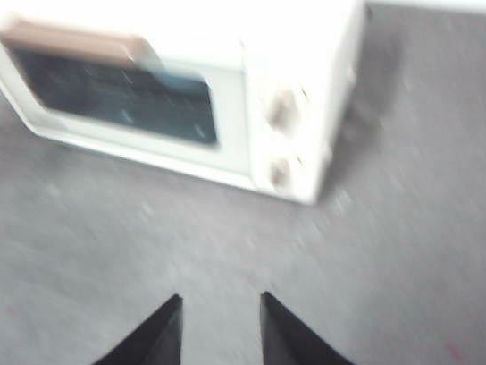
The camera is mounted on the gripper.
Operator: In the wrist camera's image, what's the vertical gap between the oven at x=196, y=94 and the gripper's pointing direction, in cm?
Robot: The oven at x=196, y=94 is 3.8 cm up.
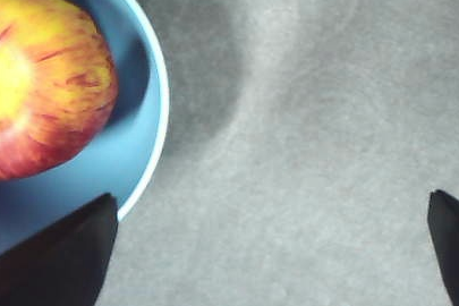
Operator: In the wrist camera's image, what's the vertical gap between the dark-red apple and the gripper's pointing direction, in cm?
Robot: The dark-red apple is 1.2 cm up.
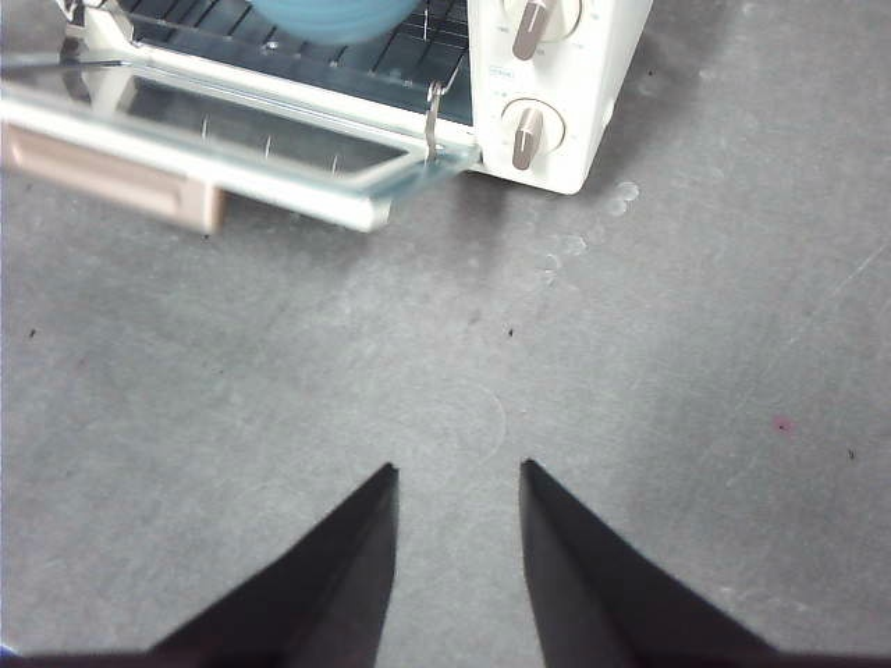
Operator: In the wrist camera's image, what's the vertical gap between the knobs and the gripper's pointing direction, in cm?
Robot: The knobs is 5.0 cm up.
